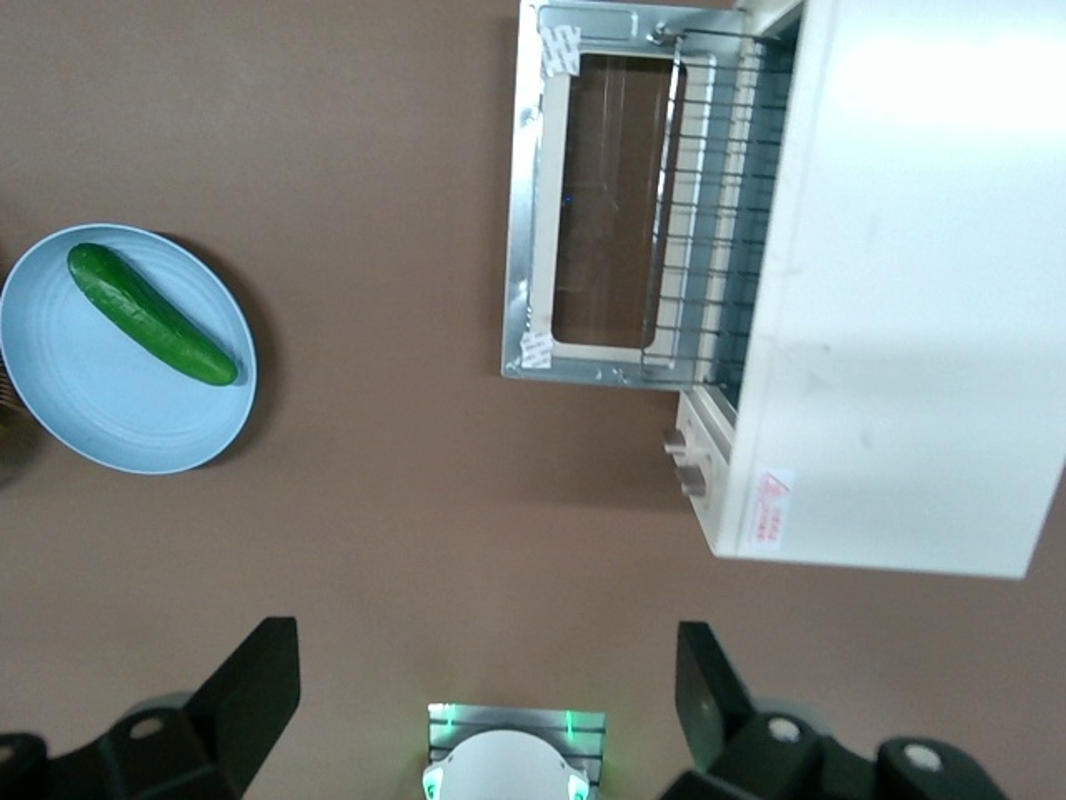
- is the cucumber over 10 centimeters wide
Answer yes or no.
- no
